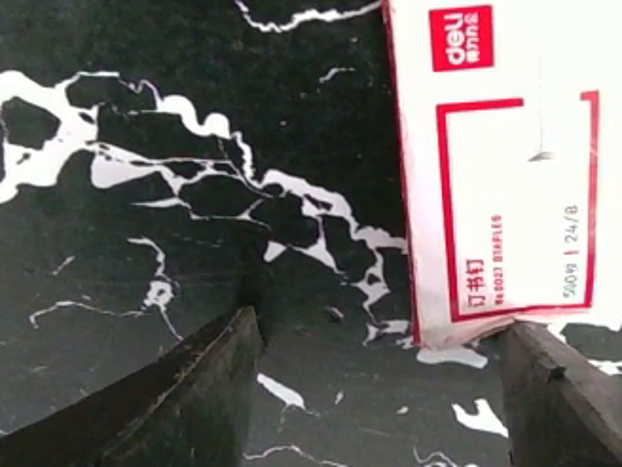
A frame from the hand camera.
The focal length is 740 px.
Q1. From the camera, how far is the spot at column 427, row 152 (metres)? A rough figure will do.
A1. Roughly 0.12 meters.

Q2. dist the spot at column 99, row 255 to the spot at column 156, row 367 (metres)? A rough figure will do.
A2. Roughly 0.05 meters.

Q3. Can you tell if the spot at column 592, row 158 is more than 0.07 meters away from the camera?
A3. Yep.

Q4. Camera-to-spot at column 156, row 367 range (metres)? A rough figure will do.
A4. Roughly 0.11 meters.

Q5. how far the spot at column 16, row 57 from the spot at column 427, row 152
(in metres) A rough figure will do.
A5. Roughly 0.07 meters.

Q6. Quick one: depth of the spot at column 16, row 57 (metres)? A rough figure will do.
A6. Roughly 0.14 meters.

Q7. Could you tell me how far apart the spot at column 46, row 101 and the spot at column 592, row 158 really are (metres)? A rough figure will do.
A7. Roughly 0.10 meters.

